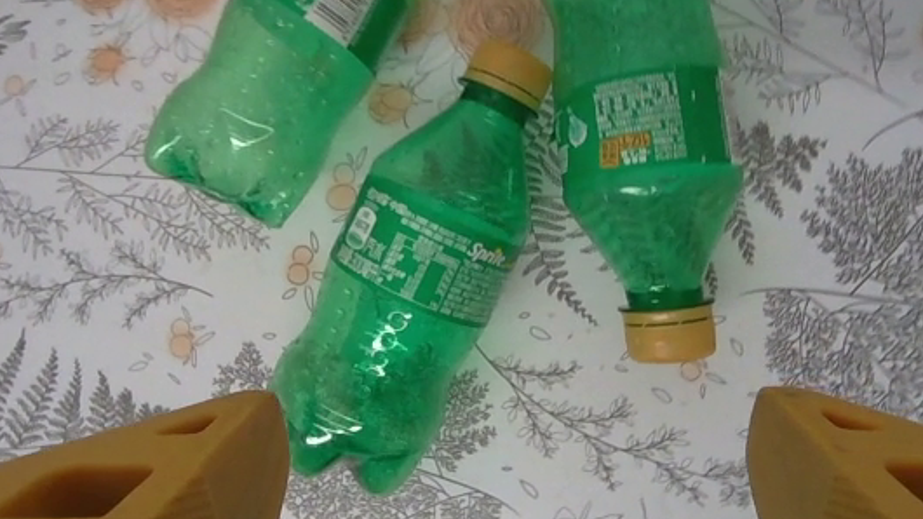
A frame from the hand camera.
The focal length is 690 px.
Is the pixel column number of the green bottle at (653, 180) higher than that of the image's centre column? yes
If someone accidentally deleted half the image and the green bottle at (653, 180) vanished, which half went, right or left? right
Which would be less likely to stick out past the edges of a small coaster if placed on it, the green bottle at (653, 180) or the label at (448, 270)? the label
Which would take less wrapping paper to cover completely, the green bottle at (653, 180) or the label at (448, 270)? the label
